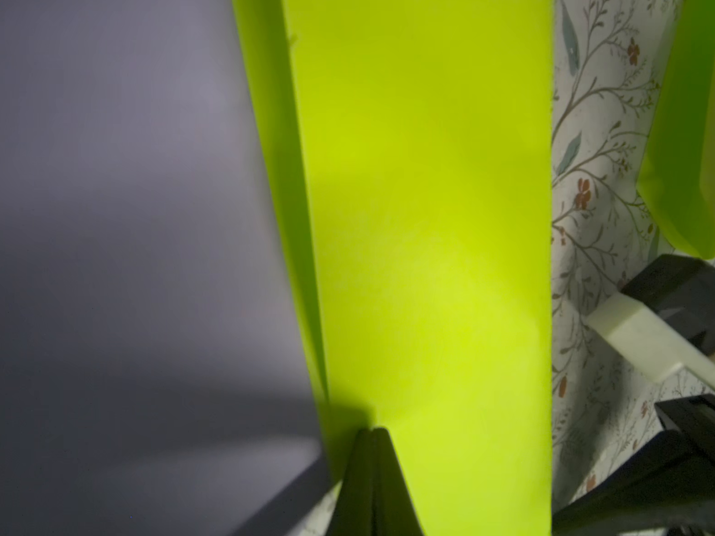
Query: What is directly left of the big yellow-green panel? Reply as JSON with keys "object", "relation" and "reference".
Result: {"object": "greyish-purple surface", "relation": "left of", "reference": "yellow-green panel"}
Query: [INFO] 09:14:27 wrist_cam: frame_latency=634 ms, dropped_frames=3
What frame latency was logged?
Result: 634 ms
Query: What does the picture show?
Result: A close view of a bright yellow-green folded sheet or panel beside a greyish-purple surface, with a floral-patterned surface and dark gripper parts at the edges.
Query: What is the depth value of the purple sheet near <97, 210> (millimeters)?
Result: 60 millimeters.
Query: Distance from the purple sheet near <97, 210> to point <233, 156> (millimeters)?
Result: 27 millimeters.
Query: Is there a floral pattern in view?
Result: Yes, a pattern of branches and small flowers is visible.
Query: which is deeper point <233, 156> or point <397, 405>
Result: Point <397, 405>.
